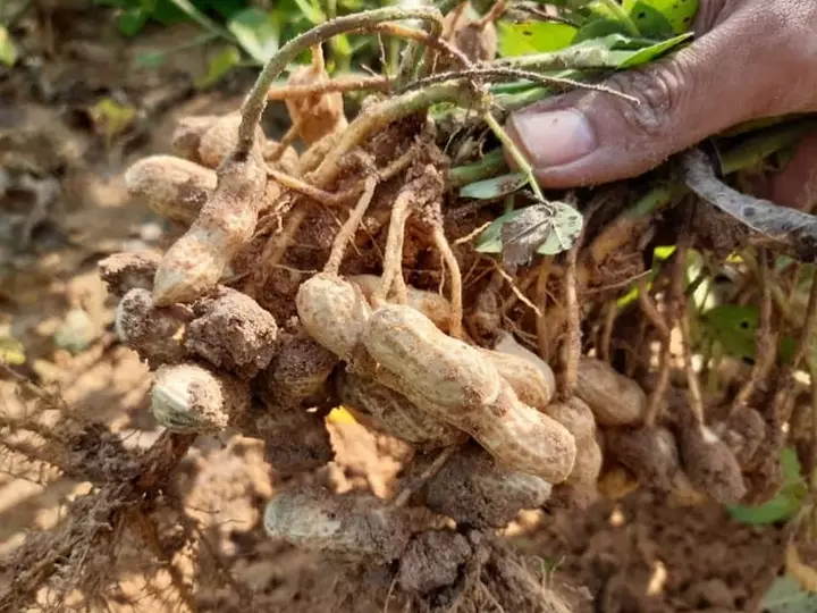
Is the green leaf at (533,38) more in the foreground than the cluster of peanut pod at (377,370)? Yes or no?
no

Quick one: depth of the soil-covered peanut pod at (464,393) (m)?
It's about 0.248 m away.

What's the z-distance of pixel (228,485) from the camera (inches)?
Its depth is about 14.1 in.

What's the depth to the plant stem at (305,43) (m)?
It's about 0.262 m away.

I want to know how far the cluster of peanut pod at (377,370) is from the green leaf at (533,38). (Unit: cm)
About 9.2 cm.

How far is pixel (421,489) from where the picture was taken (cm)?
Roughly 28.6 cm.

